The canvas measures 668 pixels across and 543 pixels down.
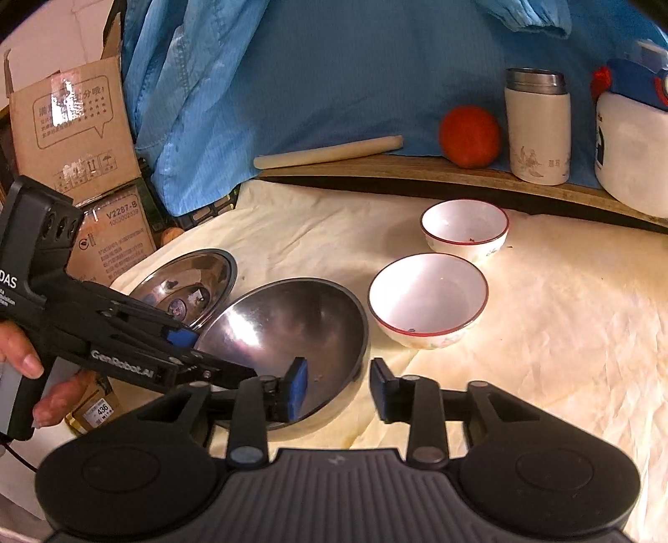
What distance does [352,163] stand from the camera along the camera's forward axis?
1.262 ft

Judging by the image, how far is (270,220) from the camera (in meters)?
0.464

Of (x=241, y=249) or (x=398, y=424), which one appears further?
(x=241, y=249)

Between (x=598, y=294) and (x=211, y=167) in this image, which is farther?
(x=211, y=167)

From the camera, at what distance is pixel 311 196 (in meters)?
0.468

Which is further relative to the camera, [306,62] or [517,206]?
[306,62]

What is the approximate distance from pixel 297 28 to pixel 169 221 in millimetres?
361

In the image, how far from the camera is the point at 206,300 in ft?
1.069

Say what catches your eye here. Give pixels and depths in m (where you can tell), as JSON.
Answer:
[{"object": "white canister", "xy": [537, 130], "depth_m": 0.209}, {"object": "rolling pin", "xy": [330, 153], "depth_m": 0.398}, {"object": "shallow steel bowl", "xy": [288, 322], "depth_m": 0.213}, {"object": "deep steel bowl", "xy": [188, 284], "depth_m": 0.353}, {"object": "orange fruit", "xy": [470, 136], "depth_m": 0.267}, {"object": "white jug", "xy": [631, 142]}]

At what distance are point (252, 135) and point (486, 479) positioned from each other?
0.516 metres

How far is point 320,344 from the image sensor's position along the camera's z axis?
0.201m

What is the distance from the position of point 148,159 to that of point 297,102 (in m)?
0.238

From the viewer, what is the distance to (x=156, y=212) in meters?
0.435

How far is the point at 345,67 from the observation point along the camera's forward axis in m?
0.340

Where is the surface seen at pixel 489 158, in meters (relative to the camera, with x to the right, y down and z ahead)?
(0.155, -0.135, 0.275)

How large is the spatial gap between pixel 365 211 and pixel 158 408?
36.5cm

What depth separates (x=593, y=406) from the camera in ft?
0.461

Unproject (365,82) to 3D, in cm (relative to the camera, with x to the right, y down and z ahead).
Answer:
(3.4, -27.3, 34.4)
